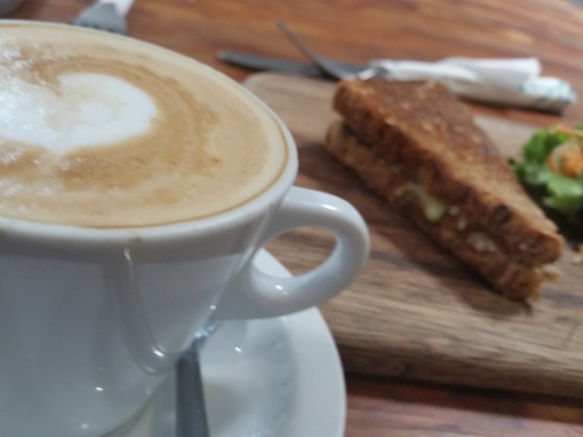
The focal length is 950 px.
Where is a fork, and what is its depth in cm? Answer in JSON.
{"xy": [330, 63], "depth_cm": 47.4}
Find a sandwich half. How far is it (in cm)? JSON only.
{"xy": [445, 179], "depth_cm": 39.1}
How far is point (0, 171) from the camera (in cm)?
23.0
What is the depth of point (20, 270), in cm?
22.4
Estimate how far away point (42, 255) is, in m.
0.222
